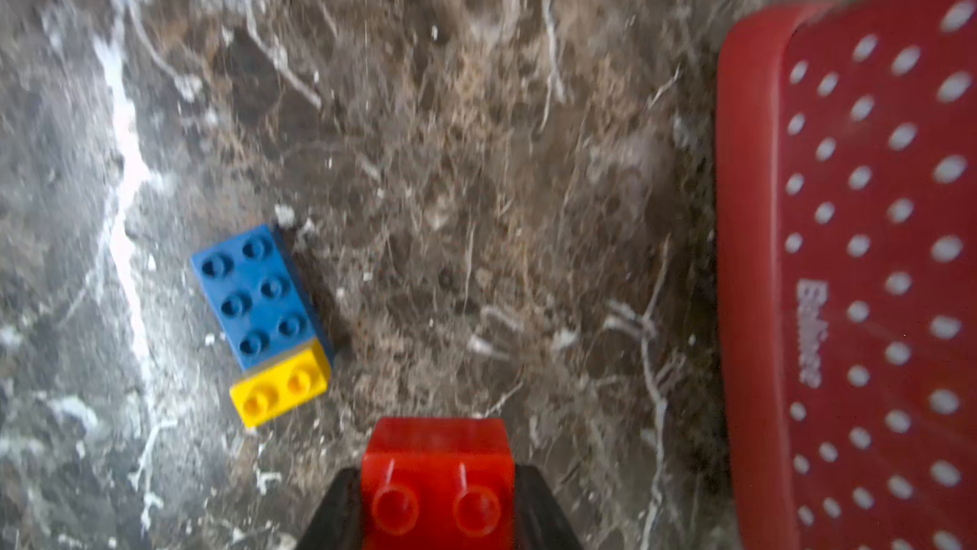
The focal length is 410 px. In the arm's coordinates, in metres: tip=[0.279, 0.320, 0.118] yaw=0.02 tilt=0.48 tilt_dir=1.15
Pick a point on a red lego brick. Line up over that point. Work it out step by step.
Red lego brick: at (438, 464)
Where the gripper would land: (441, 489)
Gap right in the image: about -0.003 m
Gap up in the image: about 0.011 m
Image right, in the arm's axes = (cos(yaw), sin(yaw)) = (cos(0.02), sin(0.02)) = (1.000, 0.020)
Image up, in the arm's axes = (-sin(yaw), cos(yaw)) = (-0.020, 1.000)
Move = gap right * image right + gap up * image up = -0.003 * (1.000, 0.020) + 0.011 * (-0.020, 1.000) = (-0.003, 0.011) m
Target = tip + move = (0.279, 0.320) + (-0.003, 0.011) = (0.276, 0.331) m
Length of the move = sqrt((-0.003)^2 + 0.011^2) = 0.011 m
Lined up already (within 0.02 m)? 0.011 < 0.02, so yes
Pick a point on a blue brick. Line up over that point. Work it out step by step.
Blue brick: at (246, 273)
Where the gripper would land: (441, 489)
Gap right in the image: about -0.061 m
Gap up in the image: about 0.040 m
Image right, in the arm's axes = (cos(yaw), sin(yaw)) = (cos(0.02), sin(0.02)) = (1.000, 0.020)
Image up, in the arm's axes = (-sin(yaw), cos(yaw)) = (-0.020, 1.000)
Move = gap right * image right + gap up * image up = -0.061 * (1.000, 0.020) + 0.040 * (-0.020, 1.000) = (-0.062, 0.039) m
Target = tip + move = (0.279, 0.320) + (-0.062, 0.039) = (0.217, 0.359) m
Length of the move = sqrt((-0.062)^2 + 0.039^2) = 0.073 m
Lined up already (within 0.02 m)? 0.073 >= 0.02, so no
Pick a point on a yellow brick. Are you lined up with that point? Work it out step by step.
Yellow brick: at (295, 377)
Where the gripper would land: (441, 489)
Gap right in the image: about -0.040 m
Gap up in the image: about 0.007 m
Image right, in the arm's axes = (cos(yaw), sin(yaw)) = (cos(0.02), sin(0.02)) = (1.000, 0.020)
Image up, in the arm's axes = (-sin(yaw), cos(yaw)) = (-0.020, 1.000)
Move = gap right * image right + gap up * image up = -0.040 * (1.000, 0.020) + 0.007 * (-0.020, 1.000) = (-0.040, 0.006) m
Target = tip + move = (0.279, 0.320) + (-0.040, 0.006) = (0.239, 0.326) m
Length of the move = sqrt((-0.040)^2 + 0.006^2) = 0.040 m
Lined up (within 0.02 m)? 0.040 >= 0.02, so no
